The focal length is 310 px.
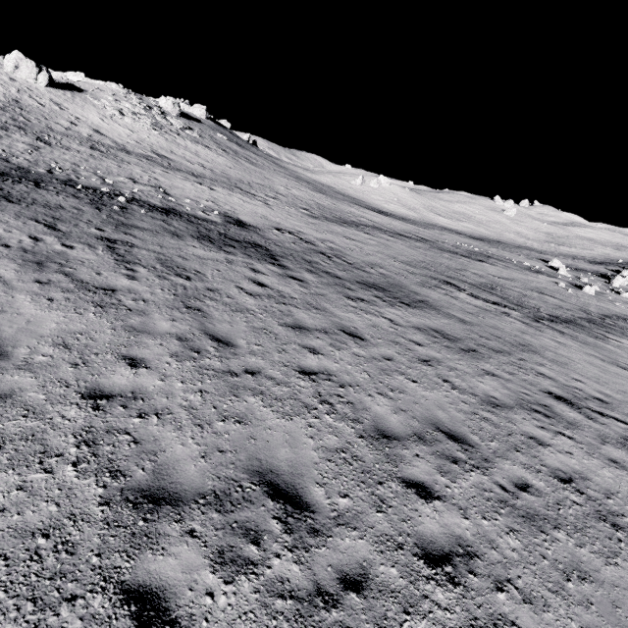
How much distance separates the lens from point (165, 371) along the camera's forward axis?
6.25 m

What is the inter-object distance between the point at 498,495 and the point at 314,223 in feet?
74.6

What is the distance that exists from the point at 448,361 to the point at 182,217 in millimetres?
14629

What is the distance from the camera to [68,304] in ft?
24.0

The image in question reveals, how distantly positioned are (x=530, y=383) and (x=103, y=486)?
454 inches

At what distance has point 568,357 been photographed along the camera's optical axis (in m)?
13.3

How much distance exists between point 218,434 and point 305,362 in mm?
3014

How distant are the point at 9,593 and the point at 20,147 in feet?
86.7

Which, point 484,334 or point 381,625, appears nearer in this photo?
point 381,625

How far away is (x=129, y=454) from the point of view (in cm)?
455

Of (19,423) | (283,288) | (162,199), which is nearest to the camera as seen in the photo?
(19,423)

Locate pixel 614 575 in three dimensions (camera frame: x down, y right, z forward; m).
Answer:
(4.10, 4.72, 4.93)

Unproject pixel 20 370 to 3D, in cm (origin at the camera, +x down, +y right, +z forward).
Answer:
(96, -499, 533)

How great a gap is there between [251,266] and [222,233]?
4.36 metres

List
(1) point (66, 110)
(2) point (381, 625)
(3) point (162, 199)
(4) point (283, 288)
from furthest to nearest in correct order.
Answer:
1. (1) point (66, 110)
2. (3) point (162, 199)
3. (4) point (283, 288)
4. (2) point (381, 625)

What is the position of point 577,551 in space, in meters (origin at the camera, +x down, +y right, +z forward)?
(3.88, 4.29, 5.12)

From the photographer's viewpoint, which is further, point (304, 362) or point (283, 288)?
point (283, 288)

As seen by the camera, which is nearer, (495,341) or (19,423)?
(19,423)

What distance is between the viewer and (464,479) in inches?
230

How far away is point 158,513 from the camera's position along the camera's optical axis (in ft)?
13.1

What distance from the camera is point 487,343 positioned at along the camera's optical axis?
12203 mm

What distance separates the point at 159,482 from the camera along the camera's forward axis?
14.2 ft

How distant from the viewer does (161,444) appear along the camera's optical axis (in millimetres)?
4840
